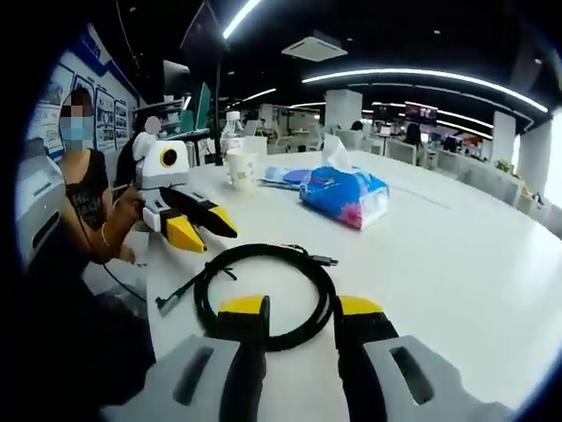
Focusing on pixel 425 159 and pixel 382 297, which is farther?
pixel 425 159

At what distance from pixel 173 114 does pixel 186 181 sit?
515.0cm

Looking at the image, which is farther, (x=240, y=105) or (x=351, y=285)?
(x=240, y=105)

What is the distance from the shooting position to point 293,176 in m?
0.453

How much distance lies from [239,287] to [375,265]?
15.1cm

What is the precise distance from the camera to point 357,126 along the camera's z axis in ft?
10.079

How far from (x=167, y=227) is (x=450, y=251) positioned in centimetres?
37.4

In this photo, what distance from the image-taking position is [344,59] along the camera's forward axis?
2868 millimetres

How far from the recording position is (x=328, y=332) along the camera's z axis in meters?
0.125

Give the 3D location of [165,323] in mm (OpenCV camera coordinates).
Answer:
(-117, 96, 111)

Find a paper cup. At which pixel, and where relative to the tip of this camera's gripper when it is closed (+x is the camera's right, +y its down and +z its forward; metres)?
(241, 167), offset (-0.132, -0.153, 0.242)

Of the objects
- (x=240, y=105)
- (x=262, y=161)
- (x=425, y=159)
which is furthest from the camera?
(x=240, y=105)

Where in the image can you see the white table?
(456, 264)

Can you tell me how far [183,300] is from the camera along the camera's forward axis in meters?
0.139

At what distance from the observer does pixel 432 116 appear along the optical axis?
2.214 meters

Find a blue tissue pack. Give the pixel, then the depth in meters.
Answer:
(347, 192), 0.280 meters

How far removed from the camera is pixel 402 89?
3663 mm

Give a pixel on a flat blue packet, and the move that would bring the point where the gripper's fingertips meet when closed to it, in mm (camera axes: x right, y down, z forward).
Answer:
(286,176), offset (-40, -148, 325)

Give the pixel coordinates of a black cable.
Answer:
(263, 249)

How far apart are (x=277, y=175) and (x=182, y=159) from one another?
26.3 cm

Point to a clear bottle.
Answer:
[231, 136]

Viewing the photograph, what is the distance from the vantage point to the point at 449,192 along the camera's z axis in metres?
0.485

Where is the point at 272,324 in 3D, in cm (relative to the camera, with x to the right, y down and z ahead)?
(-2.1, 9.0, 13.1)
